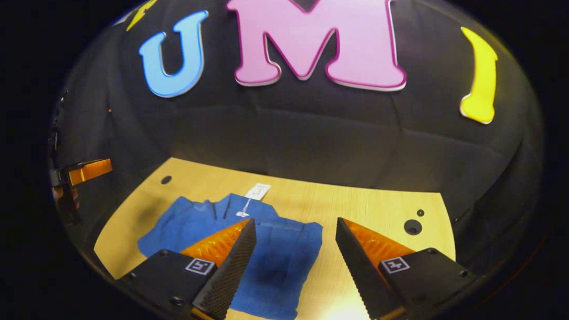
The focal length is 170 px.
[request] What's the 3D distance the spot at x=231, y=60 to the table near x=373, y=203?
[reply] 551 mm
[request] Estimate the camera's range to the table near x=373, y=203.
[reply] 397 mm
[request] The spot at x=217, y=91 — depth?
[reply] 383 mm
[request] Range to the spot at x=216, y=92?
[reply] 385 mm
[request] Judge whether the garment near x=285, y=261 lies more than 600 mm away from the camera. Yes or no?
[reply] No
